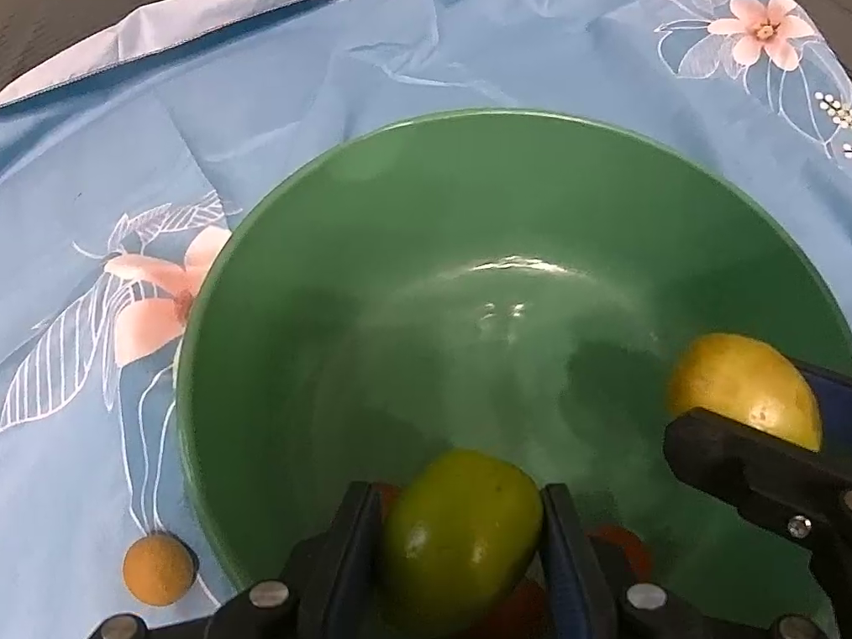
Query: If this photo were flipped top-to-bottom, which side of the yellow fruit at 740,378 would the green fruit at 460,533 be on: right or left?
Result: left
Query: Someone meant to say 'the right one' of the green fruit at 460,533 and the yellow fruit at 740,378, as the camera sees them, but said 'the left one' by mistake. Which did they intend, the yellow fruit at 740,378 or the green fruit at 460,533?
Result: the yellow fruit
